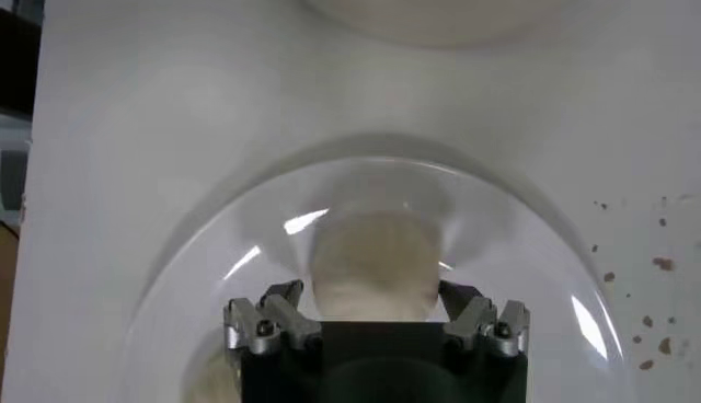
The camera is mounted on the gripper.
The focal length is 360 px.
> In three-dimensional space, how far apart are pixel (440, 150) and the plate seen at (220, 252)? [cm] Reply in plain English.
Going straight from pixel (440, 150) to the plate seen at (220, 252) covers 16.3 cm.
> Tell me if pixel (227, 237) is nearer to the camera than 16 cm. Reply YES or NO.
NO
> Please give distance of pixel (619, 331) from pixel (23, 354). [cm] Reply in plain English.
Taking depth into account, pixel (619, 331) and pixel (23, 354) are 40.5 cm apart.
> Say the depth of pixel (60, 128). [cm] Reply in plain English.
By my estimate, pixel (60, 128) is 24.8 cm from the camera.
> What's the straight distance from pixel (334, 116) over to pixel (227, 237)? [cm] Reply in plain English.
The estimated distance from pixel (227, 237) to pixel (334, 116) is 10.9 cm.
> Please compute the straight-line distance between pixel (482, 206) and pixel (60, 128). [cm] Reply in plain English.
Pixel (482, 206) and pixel (60, 128) sit about 29.2 cm from each other.
